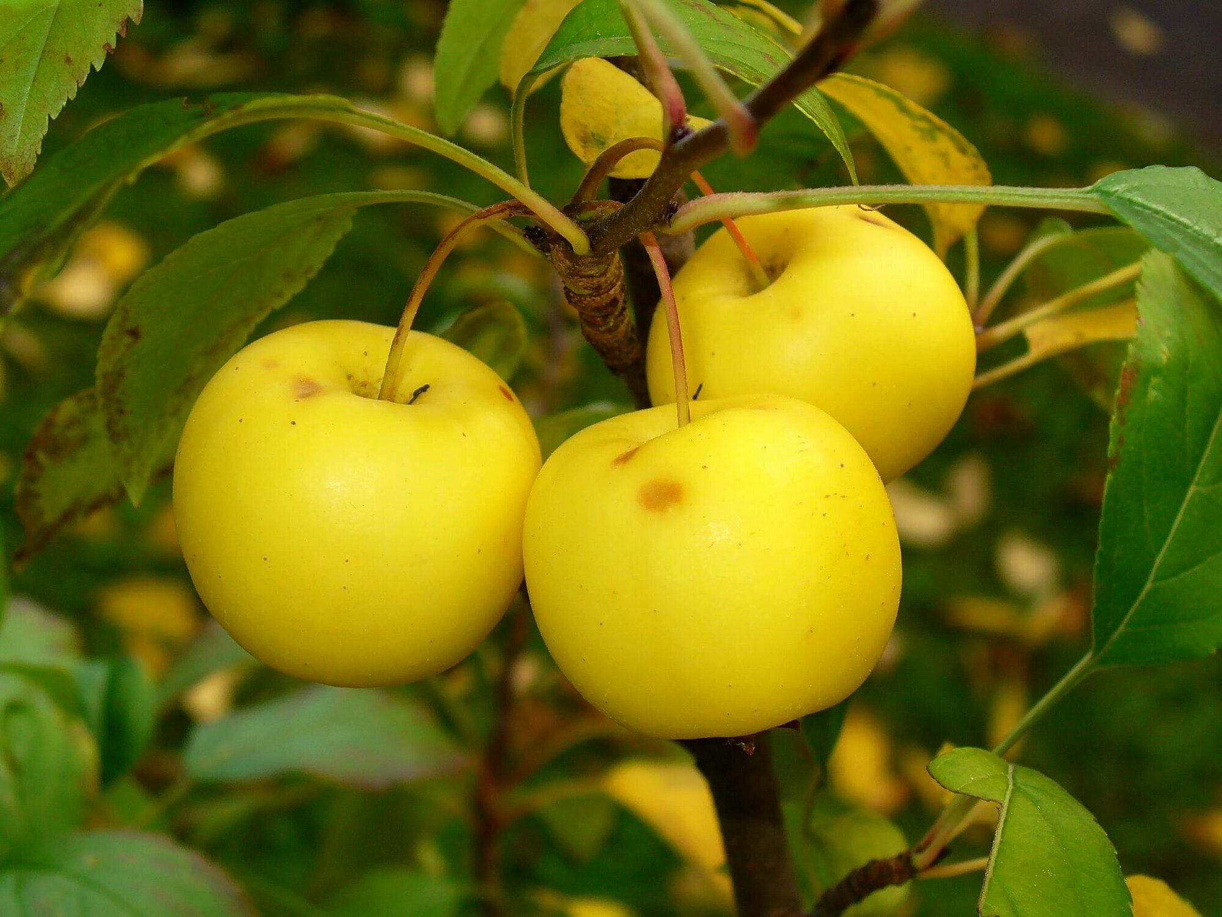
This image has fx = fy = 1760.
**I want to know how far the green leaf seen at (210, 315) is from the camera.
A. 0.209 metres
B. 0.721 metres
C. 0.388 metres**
A. 0.209 metres

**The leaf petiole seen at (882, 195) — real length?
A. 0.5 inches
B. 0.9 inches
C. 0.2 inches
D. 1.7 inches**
D. 1.7 inches

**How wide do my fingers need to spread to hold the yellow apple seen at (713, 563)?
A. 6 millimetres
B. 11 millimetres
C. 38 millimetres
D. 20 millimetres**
C. 38 millimetres

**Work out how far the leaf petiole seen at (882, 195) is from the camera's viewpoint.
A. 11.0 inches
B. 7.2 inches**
B. 7.2 inches

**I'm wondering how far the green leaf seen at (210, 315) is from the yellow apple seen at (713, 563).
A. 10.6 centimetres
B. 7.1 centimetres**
B. 7.1 centimetres

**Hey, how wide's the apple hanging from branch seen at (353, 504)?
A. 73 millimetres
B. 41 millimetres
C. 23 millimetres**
B. 41 millimetres

